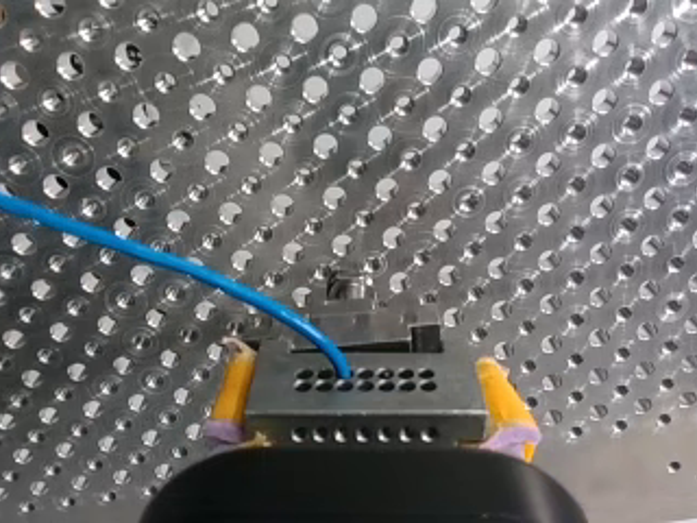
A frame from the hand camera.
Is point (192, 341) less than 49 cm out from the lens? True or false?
True

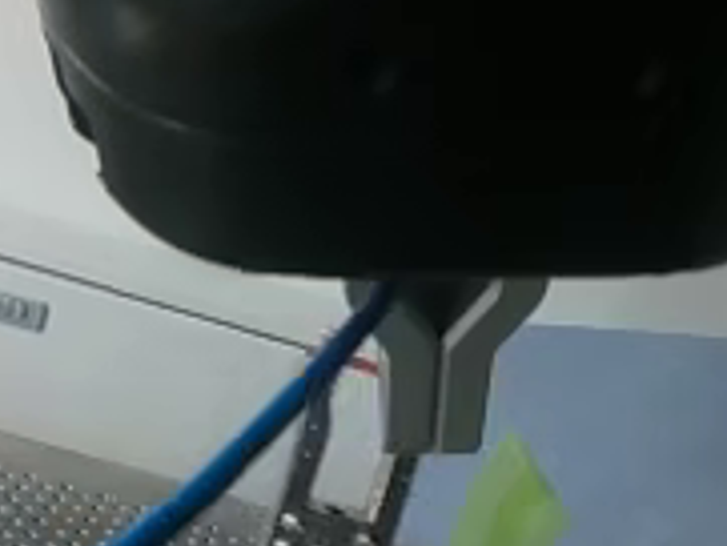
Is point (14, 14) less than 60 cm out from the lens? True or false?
False

